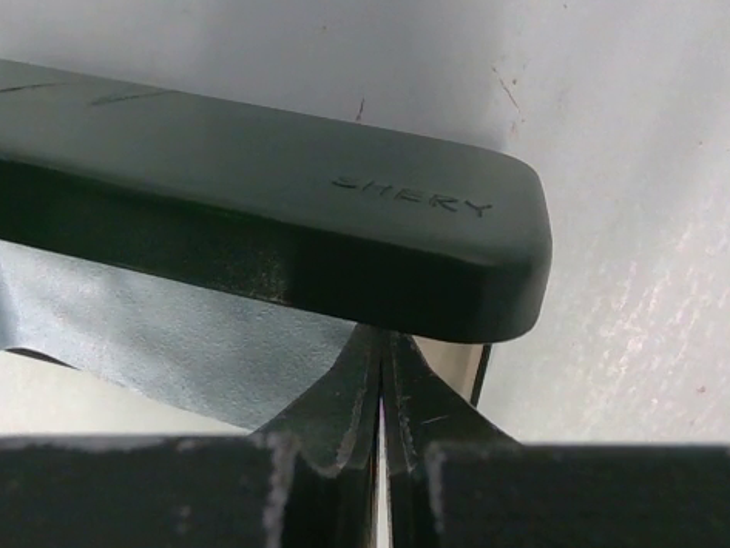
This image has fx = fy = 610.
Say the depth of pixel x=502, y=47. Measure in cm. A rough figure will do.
about 15 centimetres
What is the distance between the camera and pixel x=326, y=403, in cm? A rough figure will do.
about 9 centimetres
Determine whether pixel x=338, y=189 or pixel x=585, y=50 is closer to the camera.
pixel x=338, y=189
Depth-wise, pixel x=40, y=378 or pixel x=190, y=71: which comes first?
pixel x=190, y=71
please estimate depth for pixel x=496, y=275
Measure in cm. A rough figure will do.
about 8 centimetres
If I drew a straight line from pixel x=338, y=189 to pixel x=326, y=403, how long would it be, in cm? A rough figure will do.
about 3 centimetres
